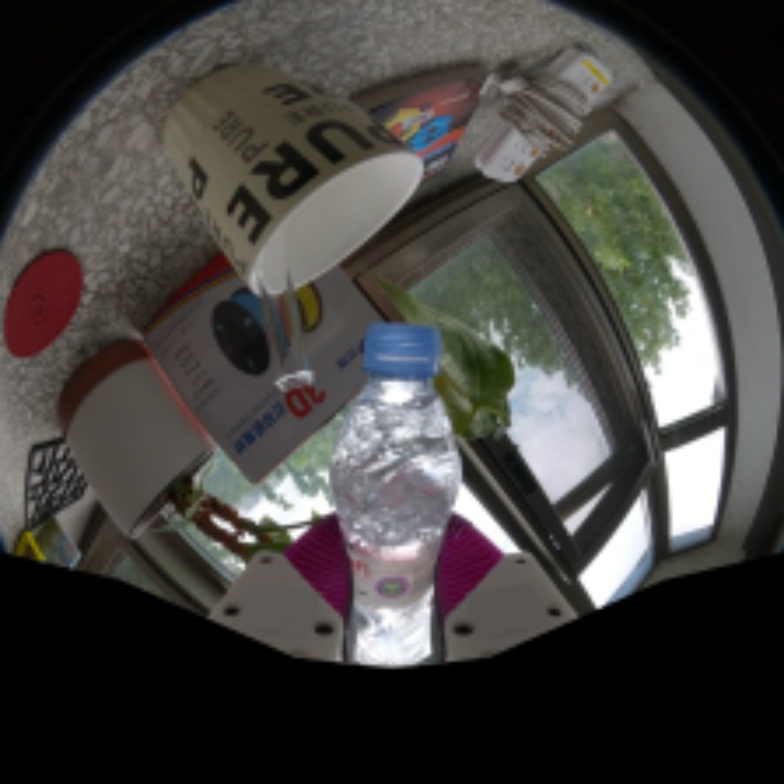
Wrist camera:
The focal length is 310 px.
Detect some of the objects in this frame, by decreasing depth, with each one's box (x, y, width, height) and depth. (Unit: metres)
1. white power adapter: [476, 122, 66, 60], 0.293 m
2. green leafy plant: [374, 276, 140, 165], 0.283 m
3. colorful box: [144, 256, 238, 227], 0.253 m

